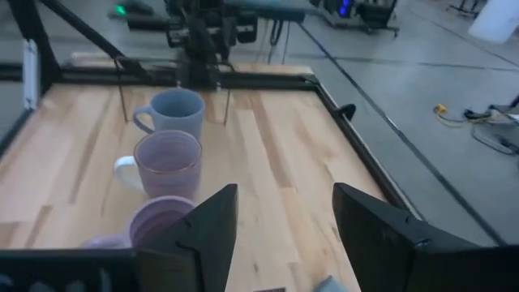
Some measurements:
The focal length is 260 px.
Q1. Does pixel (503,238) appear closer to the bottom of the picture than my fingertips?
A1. Yes.

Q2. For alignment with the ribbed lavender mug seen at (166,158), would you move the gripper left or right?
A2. Left.

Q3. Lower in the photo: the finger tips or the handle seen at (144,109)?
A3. The finger tips.

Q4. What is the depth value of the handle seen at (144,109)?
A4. About 43.0 cm.

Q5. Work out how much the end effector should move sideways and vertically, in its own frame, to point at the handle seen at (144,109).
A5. 20.0 cm to the left, 3.8 cm down.

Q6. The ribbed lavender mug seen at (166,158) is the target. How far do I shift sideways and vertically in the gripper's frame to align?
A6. 14.4 cm to the left, 9.1 cm down.

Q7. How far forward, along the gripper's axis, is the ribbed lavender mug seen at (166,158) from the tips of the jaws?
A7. About 24.9 cm.

